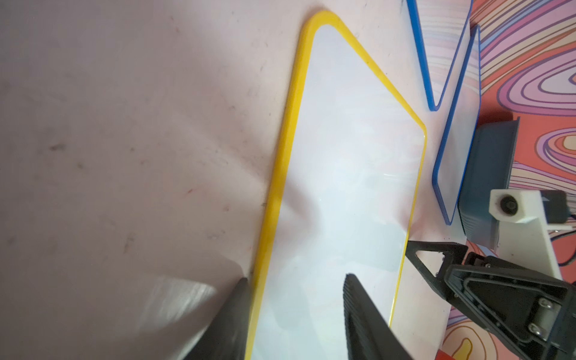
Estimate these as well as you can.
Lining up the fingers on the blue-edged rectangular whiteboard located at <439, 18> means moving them 0.164 meters to the right and 0.135 meters up.
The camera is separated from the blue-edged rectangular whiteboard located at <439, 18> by 0.220 meters.
